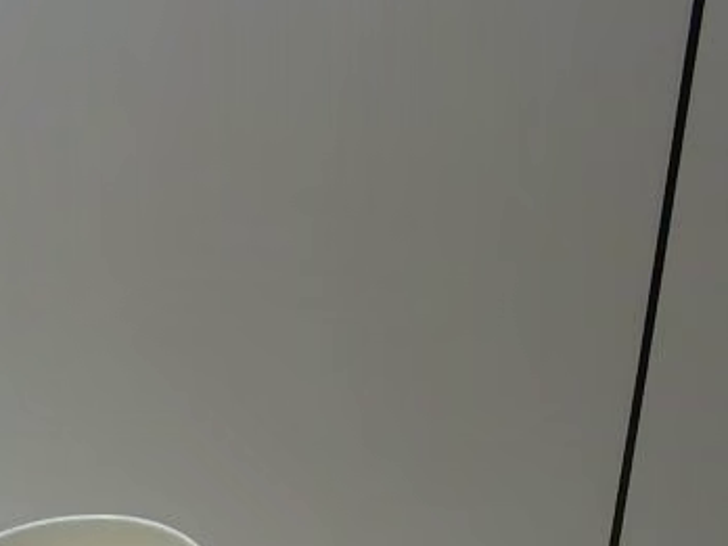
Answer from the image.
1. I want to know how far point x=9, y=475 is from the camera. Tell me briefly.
From the viewpoint of this photo, point x=9, y=475 is 44.5 cm away.
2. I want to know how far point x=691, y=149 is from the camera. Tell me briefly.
From the viewpoint of this photo, point x=691, y=149 is 34.7 cm away.
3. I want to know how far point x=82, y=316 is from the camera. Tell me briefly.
From the viewpoint of this photo, point x=82, y=316 is 41.5 cm away.
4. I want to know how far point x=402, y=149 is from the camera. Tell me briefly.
From the viewpoint of this photo, point x=402, y=149 is 36.8 cm away.
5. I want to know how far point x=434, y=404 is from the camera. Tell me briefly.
From the viewpoint of this photo, point x=434, y=404 is 39.1 cm away.
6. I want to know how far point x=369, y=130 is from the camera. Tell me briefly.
From the viewpoint of this photo, point x=369, y=130 is 36.9 cm away.
